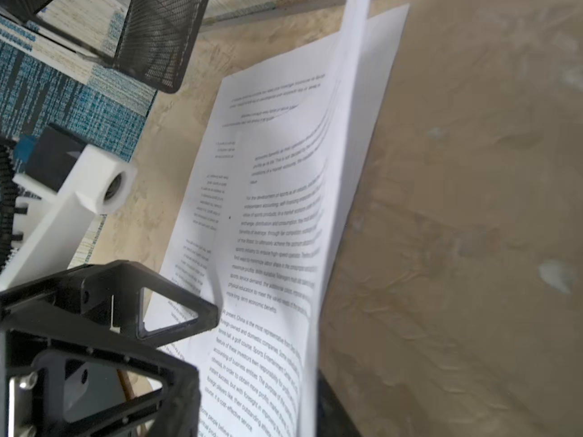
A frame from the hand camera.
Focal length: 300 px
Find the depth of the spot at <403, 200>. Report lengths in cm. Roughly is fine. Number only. 16
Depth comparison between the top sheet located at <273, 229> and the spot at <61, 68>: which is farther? spot at <61, 68>
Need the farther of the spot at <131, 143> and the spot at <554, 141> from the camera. spot at <131, 143>
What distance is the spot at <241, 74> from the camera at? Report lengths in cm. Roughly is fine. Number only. 31
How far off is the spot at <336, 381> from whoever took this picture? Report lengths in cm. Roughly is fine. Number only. 15
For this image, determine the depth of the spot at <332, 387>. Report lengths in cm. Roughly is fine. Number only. 15
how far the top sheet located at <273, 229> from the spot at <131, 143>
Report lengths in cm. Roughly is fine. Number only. 50
